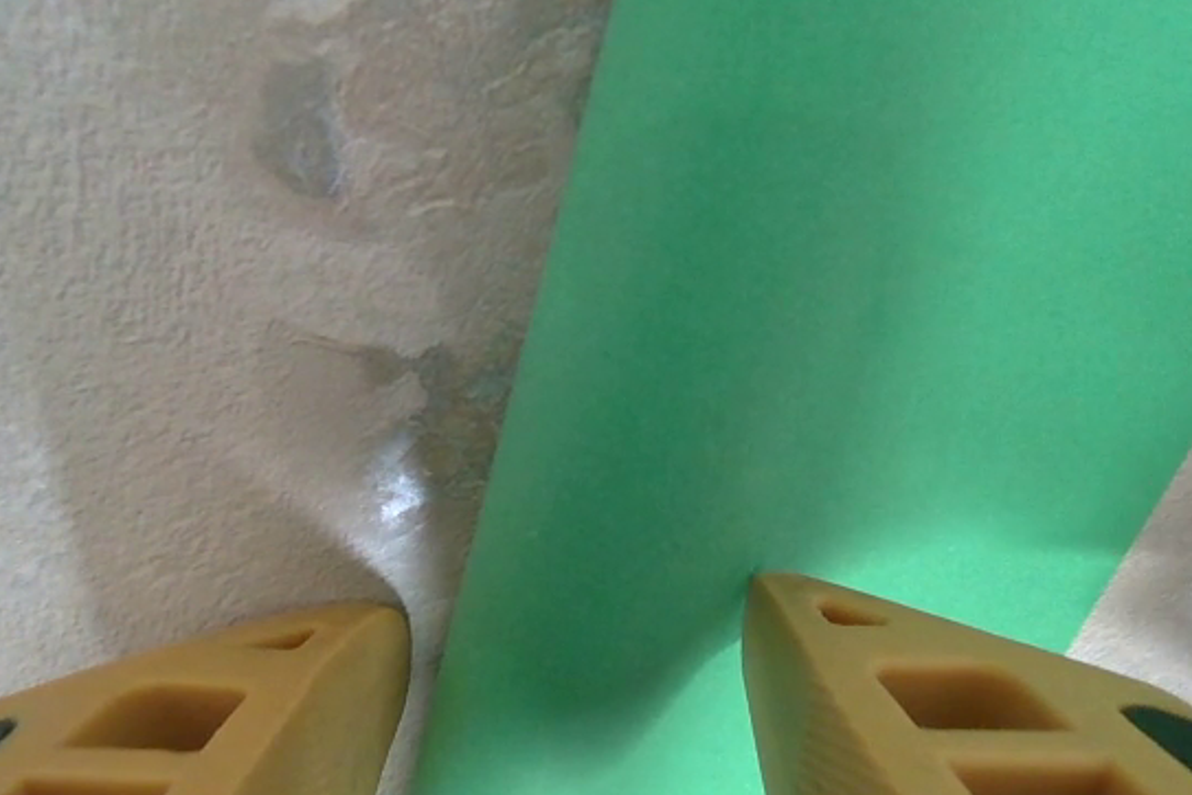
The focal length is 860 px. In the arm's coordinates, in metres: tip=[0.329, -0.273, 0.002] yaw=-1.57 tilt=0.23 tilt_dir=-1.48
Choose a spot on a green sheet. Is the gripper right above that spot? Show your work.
Green sheet: pixel (898, 308)
Going straight down, the gripper lands at: (553, 616)
Gap right in the picture ~ 0.034 m
Gap up in the picture ~ 0.035 m
Picture right, in the arm's axes = (cos(yaw), sin(yaw)) = (cos(-1.57), sin(-1.57)) = (0.001, -1.000)
Picture up, in the arm's axes = (-sin(yaw), cos(yaw)) = (1.000, 0.001)
Move = gap right * picture right + gap up * picture up = 0.034 * (0.001, -1.000) + 0.035 * (1.000, 0.001) = (0.035, -0.034) m
Target = tip + move = (0.329, -0.273) + (0.035, -0.034) = (0.364, -0.307) m
Distance to move = sqrt(0.035**2 + (-0.034)**2) = 0.049 m
Lined up (within 0.02 m)? 0.049 >= 0.02, so no
